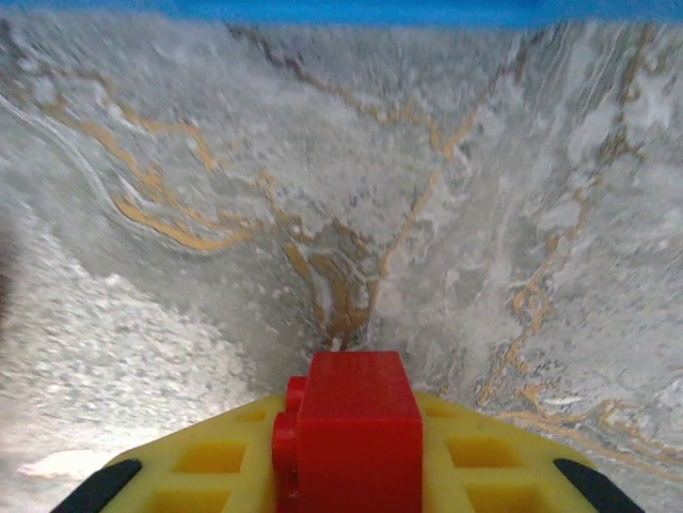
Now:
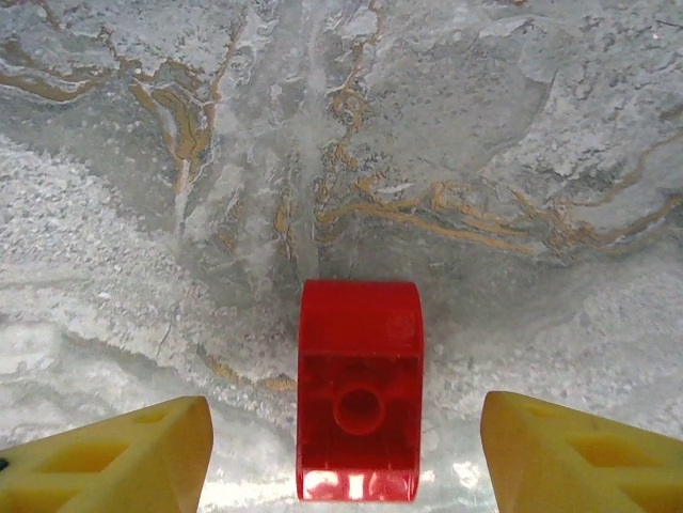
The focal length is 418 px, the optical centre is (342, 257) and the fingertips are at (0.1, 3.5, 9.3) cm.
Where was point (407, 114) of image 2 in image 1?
[591, 323]
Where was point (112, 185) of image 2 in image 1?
[246, 355]
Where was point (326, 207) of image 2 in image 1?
[484, 411]
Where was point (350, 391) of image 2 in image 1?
out of view
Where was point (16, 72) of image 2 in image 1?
[152, 209]
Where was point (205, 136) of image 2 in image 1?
[363, 315]
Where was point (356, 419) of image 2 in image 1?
out of view
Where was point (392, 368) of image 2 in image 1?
out of view
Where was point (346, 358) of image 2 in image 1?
out of view
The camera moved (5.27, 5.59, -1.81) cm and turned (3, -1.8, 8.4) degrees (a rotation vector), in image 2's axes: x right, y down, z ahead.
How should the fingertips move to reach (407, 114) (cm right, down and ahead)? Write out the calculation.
Match in image 1: (591, 323)
Lens distortion: small
With the camera's turn undone = (591, 323) rotated by (-3, 1.8, -8.4) degrees = (620, 308)
Shift in x = 620 − 407 = 213 px
Pixels from centre = 620 − 342 = 278 px
Depth = (focal length × move right − pixels from centre × move ahead) ÷ shift = (418 × 5.27 − 278 × (-1.81)) ÷ 213 = (2202.86 − (-503.18)) ÷ 213 = 2706.04 ÷ 213 = 12.7 cm
Right of the camera = (x − centre x) × depth ÷ focal length = (407 − 342) × 12.7 ÷ 418 = 2.0 cm
Down from the camera = (y − centre y) × depth ÷ focal length = (114 − 257) × 12.7 ÷ 418 = -4.3 cm
From the fingertips = (right, down, depth) − fingertips = (2.0, -4.3, 12.7) − (0.1, 3.5, 9.3) = (1.9, -7.8, 3.4) cm
Would closing now pinch that exact spot? no
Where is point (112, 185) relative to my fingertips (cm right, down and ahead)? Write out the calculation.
Match in image 1: (246, 355)
Lens distortion: small
With the camera's turn undone = (246, 355) rotated by (-3, 1.8, -8.4) degrees = (275, 390)
Shift in y = 390 − 185 = 205 px
Pixels from centre = 390 − 257 = 133 px
Depth = (focal length × move down − pixels from centre × move ahead) ÷ shift = (418 × 5.59 − 133 × (-1.81)) ÷ 205 = (2336.62 − (-240.73)) ÷ 205 = 2577.35 ÷ 205 = 12.6 cm
Right of the camera = (x − centre x) × depth ÷ focal length = (112 − 342) × 12.6 ÷ 418 = -6.9 cm
Down from the camera = (y − centre y) × depth ÷ focal length = (185 − 257) × 12.6 ÷ 418 = -2.2 cm
From the fingertips = (right, down, depth) − fingertips = (-6.9, -2.2, 12.6) − (0.1, 3.5, 9.3) = (-7.0, -5.7, 3.3) cm
Would closing now pinch that exact spot? no
